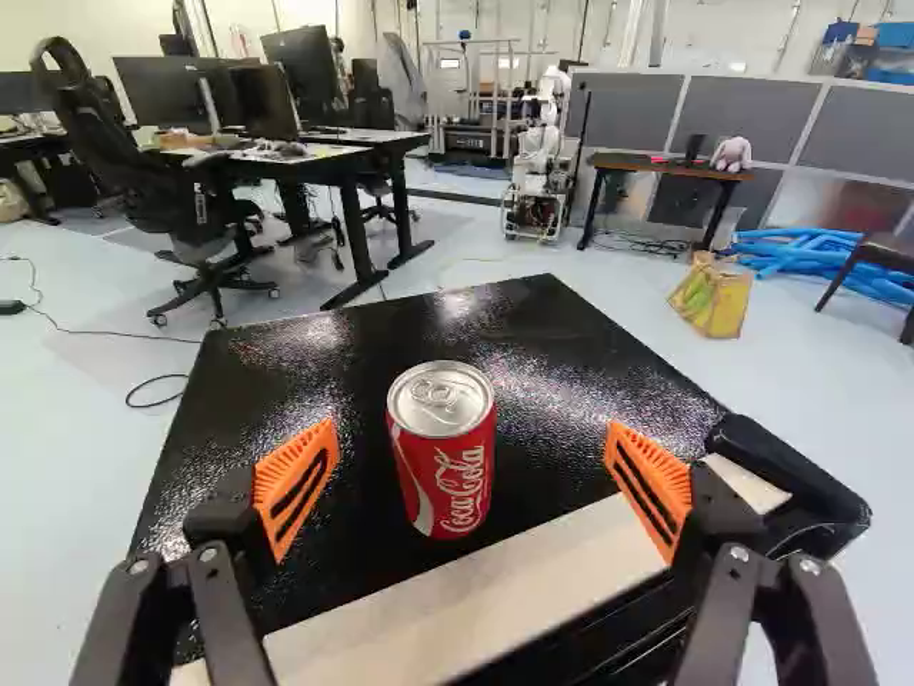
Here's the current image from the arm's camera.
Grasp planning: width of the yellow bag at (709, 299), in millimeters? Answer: 386mm
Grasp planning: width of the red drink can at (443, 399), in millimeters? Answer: 51mm
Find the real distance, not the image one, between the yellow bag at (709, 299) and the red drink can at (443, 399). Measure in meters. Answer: 2.142m
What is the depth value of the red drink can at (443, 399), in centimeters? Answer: 17.6cm
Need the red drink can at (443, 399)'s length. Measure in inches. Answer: 4.4in
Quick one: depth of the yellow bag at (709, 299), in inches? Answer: 72.4in
